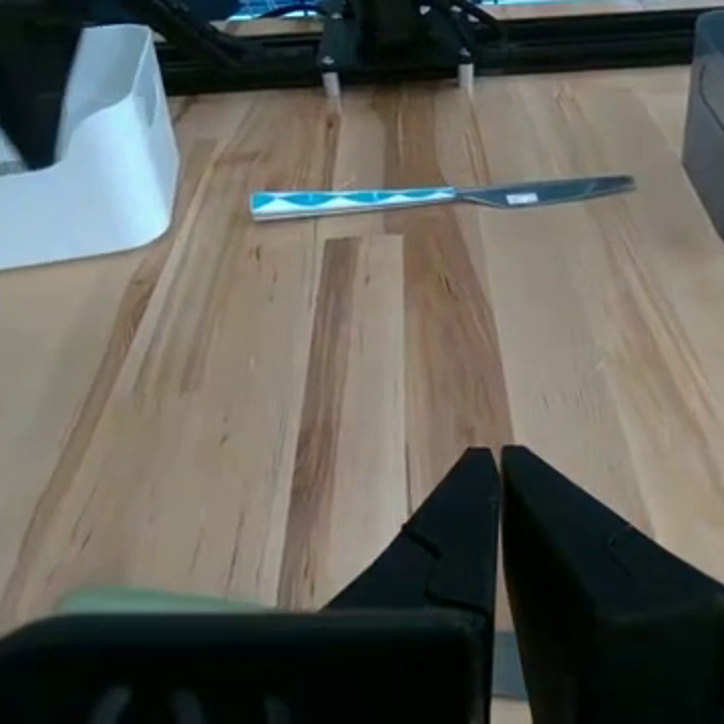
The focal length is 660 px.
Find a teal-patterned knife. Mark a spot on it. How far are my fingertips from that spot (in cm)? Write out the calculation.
Where the fingertips would meet: at (498, 474), depth ~ 10.9 cm
Teal-patterned knife: at (276, 204), depth ~ 39.0 cm
Ahead = object depth - fingertip depth = 39.0 - 10.9 = 28.1 cm
Right of the fingertips ~ -10.6 cm
Down from the fingertips ~ -11.4 cm
Straight-line distance = sqrt(ahead**2 + right**2 + down**2) = sqrt(28.1**2 + (-10.6)**2 + (-11.4)**2) = 32.1 cm
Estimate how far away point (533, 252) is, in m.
0.353
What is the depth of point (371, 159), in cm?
43.5
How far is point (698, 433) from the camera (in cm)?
26.1
